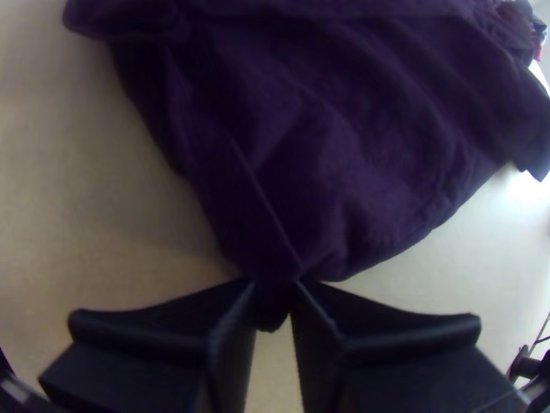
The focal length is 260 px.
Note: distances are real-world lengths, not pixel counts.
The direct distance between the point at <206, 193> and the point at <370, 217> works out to 8.3 centimetres.
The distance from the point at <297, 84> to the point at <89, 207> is 12.8 centimetres.
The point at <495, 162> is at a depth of 17.2 centimetres.
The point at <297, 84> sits 13.6 centimetres from the camera.
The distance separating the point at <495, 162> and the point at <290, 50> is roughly 19.8 centimetres.
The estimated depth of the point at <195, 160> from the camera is 11.6 centimetres.
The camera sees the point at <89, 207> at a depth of 10.8 centimetres.
